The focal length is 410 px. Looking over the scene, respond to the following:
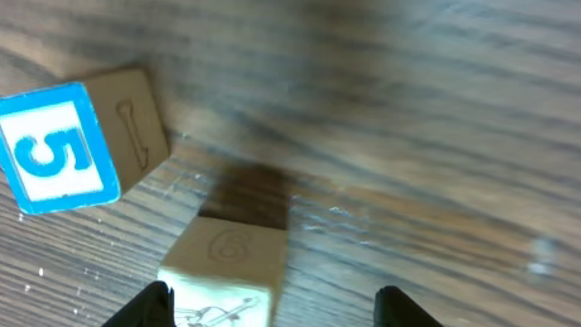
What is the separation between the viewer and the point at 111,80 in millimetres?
103

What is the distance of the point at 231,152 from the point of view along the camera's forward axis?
126mm

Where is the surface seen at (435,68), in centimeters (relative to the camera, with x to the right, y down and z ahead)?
(3.9, -2.6, 11.0)

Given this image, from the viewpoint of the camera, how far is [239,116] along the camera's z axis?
0.399ft

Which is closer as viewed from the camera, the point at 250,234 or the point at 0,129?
the point at 0,129

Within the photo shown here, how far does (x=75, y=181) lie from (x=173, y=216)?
0.041 meters

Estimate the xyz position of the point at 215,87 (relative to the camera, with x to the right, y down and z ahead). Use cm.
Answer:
(-2.2, -2.2, 11.9)

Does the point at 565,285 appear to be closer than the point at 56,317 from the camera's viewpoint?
Yes

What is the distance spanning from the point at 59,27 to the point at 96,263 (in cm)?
8.1

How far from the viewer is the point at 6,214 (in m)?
0.144

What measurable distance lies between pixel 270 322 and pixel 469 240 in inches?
2.55

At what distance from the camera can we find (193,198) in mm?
133

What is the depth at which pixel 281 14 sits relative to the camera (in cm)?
11.0

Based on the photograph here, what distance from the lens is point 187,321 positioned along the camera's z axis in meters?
0.110

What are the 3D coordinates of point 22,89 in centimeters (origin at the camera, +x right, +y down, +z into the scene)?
(-8.5, -2.4, 12.7)

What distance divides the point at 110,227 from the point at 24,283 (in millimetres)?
48

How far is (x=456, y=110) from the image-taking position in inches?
4.46

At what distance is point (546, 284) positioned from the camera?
0.128 meters

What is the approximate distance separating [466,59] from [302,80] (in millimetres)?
44

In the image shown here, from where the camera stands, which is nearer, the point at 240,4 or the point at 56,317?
the point at 240,4

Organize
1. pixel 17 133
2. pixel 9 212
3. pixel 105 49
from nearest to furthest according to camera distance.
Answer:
pixel 17 133 < pixel 105 49 < pixel 9 212

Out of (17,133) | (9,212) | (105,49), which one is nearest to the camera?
(17,133)

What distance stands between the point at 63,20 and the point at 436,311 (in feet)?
0.484
